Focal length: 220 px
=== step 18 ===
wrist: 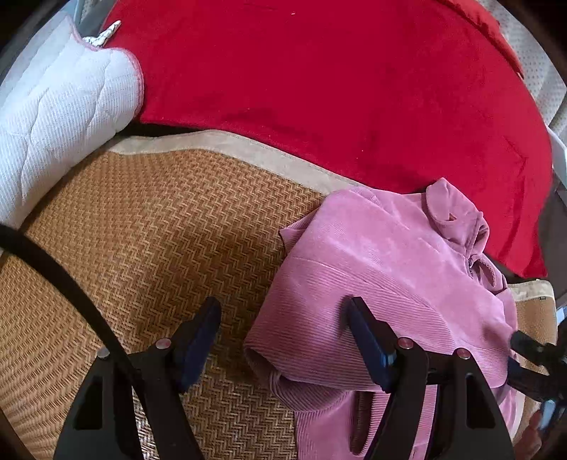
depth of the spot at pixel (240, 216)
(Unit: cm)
Approximately 16.6 centimeters
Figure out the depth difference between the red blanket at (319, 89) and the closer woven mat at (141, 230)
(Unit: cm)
Approximately 10.1 centimeters
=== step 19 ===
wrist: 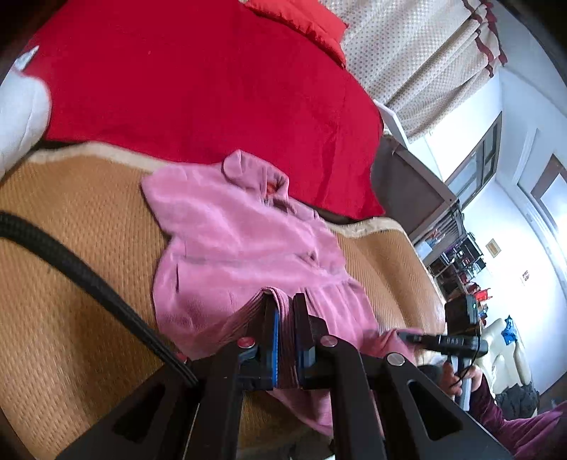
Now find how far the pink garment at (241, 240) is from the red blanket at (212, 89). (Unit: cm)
Approximately 39.7 centimeters
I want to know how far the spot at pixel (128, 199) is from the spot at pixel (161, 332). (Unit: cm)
Approximately 18.6 centimeters
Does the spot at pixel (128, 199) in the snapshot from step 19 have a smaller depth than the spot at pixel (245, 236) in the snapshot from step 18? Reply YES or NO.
NO
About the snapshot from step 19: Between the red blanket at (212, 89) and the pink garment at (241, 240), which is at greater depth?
The red blanket
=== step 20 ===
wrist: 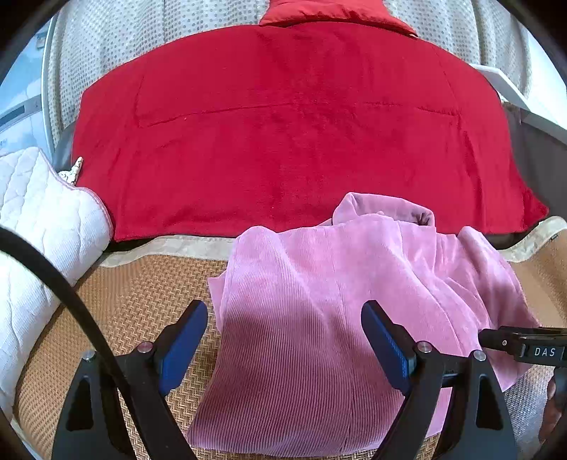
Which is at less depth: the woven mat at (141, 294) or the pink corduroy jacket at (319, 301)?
The pink corduroy jacket
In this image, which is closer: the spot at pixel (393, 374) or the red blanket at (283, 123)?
The spot at pixel (393, 374)
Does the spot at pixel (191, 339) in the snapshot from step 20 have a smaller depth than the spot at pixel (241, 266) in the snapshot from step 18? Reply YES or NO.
YES
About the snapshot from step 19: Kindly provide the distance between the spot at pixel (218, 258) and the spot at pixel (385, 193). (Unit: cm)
Approximately 106.9 centimeters
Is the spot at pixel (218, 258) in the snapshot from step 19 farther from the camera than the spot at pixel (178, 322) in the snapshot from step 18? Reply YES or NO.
YES
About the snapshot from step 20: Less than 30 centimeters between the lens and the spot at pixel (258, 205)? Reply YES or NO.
NO
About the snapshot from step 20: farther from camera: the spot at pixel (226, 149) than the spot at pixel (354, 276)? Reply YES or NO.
YES
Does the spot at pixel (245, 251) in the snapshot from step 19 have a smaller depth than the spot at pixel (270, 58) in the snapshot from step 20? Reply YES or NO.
YES
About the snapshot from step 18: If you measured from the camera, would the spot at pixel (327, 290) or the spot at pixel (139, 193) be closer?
The spot at pixel (327, 290)
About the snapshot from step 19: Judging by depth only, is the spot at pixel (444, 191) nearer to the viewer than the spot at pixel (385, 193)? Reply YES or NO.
YES
